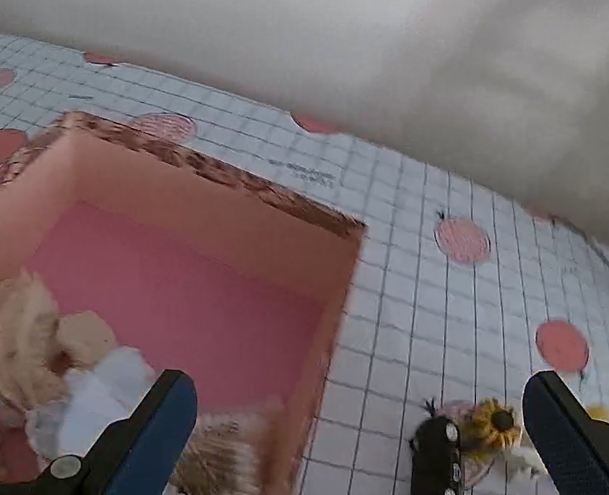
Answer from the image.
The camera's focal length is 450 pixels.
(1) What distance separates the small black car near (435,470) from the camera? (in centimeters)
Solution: 23.7
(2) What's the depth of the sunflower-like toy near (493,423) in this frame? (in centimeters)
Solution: 24.9
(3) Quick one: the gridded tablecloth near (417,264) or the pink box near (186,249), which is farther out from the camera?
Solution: gridded tablecloth
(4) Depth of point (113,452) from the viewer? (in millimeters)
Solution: 74
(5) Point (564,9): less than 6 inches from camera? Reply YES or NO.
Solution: NO
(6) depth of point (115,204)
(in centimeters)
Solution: 32.1
